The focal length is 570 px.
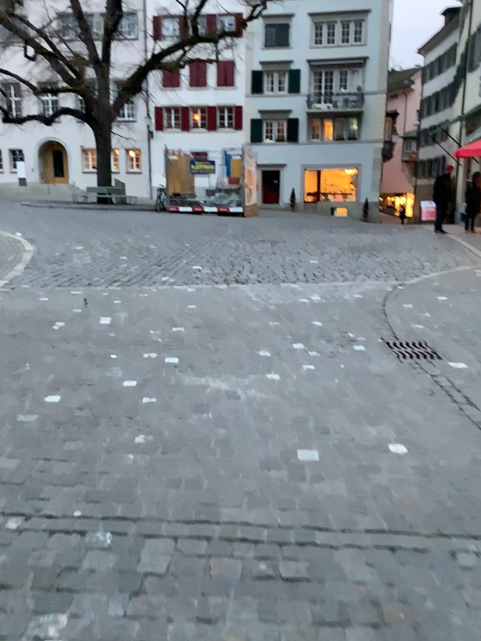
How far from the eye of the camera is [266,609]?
1.79 meters

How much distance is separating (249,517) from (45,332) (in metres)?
2.99

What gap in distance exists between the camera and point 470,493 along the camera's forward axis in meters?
2.53

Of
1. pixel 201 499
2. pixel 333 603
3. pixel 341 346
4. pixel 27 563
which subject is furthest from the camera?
pixel 341 346

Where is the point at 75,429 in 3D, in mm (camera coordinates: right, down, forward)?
(-870, 574, 3018)

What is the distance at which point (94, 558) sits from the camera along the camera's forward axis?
78.8 inches

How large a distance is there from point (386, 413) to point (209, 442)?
3.73 feet

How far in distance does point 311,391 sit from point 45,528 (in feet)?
6.51

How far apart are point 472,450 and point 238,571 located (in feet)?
5.14

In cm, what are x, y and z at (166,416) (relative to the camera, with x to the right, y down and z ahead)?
(-42, 54, 324)

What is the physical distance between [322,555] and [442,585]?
41 cm

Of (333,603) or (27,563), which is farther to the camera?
(27,563)

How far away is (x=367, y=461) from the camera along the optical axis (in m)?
2.78

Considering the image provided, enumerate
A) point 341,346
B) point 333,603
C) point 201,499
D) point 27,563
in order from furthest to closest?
point 341,346 > point 201,499 > point 27,563 > point 333,603

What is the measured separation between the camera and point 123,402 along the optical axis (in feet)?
11.2

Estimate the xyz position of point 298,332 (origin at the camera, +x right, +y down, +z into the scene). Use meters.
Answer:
(0.50, 0.11, 4.99)

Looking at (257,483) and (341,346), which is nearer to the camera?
(257,483)

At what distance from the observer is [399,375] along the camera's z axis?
13.4 feet

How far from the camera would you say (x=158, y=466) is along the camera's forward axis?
266 cm

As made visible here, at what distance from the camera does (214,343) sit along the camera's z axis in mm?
4642

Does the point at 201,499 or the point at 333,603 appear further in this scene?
the point at 201,499

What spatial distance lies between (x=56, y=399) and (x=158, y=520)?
56.3 inches

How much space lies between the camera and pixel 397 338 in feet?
16.1
